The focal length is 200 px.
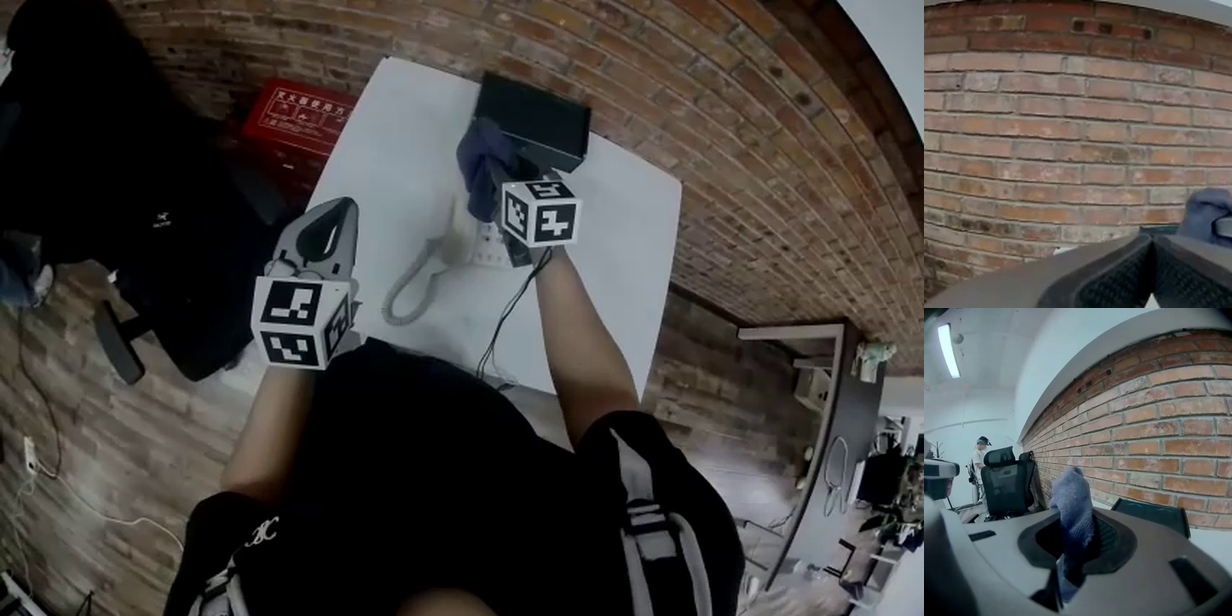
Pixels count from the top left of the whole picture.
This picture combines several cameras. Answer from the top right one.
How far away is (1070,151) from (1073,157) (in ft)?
0.054

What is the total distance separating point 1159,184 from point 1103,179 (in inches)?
6.29

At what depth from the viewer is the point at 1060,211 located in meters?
0.599

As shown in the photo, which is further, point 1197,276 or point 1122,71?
point 1122,71

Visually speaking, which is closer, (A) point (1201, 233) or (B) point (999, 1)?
(A) point (1201, 233)

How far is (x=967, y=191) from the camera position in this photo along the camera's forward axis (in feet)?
2.077

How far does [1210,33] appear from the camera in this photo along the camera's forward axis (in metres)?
0.469

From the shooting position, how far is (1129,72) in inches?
20.68

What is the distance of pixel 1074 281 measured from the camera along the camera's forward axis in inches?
2.77

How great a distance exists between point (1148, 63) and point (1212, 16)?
0.228 meters

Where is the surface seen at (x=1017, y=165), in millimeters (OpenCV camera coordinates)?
(-169, 33, 599)

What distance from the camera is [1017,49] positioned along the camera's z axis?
1.842 feet

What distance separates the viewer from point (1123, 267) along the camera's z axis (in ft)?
0.278

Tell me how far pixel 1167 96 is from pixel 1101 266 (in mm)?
538

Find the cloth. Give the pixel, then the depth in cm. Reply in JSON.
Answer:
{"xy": [1208, 210], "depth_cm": 24.6}

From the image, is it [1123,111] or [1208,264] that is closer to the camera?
[1208,264]

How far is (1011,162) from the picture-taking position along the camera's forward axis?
60.1 centimetres

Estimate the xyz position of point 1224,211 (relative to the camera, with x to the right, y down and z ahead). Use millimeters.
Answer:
(196, 88, 233)
